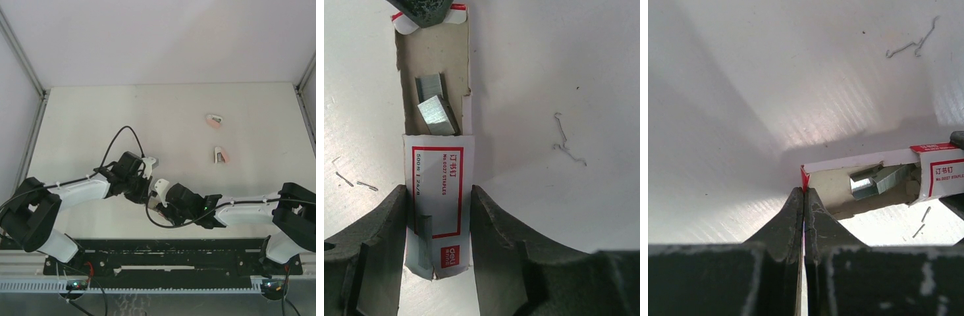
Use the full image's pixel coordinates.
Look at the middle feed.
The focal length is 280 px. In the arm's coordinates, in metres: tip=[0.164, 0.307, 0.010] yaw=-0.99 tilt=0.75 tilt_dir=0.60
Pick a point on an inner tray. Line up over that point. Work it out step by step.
Inner tray: pixel (431, 69)
Where the gripper would land: (438, 191)
Gap right in the picture ≈ -0.004 m
Gap up in the picture ≈ 0.063 m
Picture right, in the arm's axes = (cos(yaw), sin(yaw)) = (cos(-0.99), sin(-0.99)) = (0.549, -0.836)
Picture up, in the arm's axes = (-sin(yaw), cos(yaw)) = (0.836, 0.549)
Move = gap right · picture right + gap up · picture up = -0.004 · (0.549, -0.836) + 0.063 · (0.836, 0.549) = (0.050, 0.038) m
Goal = tip + move = (0.164, 0.307) + (0.050, 0.038) = (0.214, 0.345) m
Distance to move = √(0.050² + 0.038²) = 0.063 m
Already lined up (within 0.02 m)? 0.063 ≥ 0.02, so no
